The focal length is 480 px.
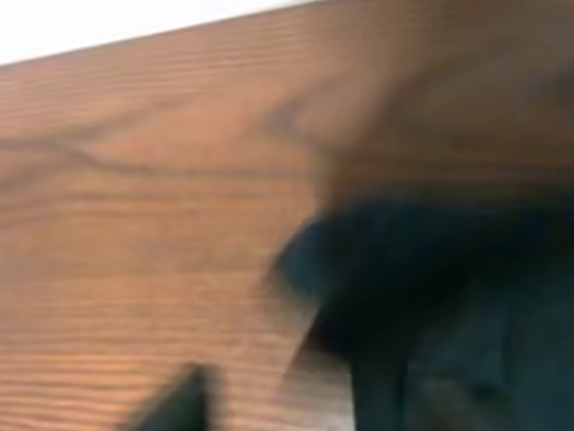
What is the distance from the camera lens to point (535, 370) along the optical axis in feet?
0.952

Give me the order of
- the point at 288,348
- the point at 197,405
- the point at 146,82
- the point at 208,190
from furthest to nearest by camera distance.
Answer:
the point at 146,82, the point at 208,190, the point at 288,348, the point at 197,405

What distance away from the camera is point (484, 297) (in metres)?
0.304

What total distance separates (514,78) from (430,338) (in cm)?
18.6

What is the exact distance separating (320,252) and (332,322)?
0.051m

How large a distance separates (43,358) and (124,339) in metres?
0.083

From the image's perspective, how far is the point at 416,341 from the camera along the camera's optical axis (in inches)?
12.42

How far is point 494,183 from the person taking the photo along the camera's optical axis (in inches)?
12.28

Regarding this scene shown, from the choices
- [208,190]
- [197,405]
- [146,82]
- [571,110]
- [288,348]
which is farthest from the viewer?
[146,82]

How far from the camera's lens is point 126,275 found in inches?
15.70

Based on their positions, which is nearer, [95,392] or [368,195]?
[368,195]

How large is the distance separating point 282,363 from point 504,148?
218 mm

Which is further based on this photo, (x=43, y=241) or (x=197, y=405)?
(x=43, y=241)

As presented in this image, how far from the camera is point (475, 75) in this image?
0.323 m

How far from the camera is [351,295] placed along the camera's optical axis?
0.333 m

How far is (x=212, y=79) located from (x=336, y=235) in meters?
0.165

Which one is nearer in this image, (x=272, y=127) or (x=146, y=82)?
(x=272, y=127)

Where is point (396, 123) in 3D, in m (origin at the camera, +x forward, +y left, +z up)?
(0.338, -0.079, 0.066)

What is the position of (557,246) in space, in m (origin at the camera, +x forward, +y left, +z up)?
(0.293, -0.174, -0.020)

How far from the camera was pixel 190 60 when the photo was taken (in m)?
0.400

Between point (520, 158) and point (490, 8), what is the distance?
0.110 meters

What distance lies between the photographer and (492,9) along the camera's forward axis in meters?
0.323

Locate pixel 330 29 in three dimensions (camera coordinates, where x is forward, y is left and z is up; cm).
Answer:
(36.2, -3.4, 14.2)
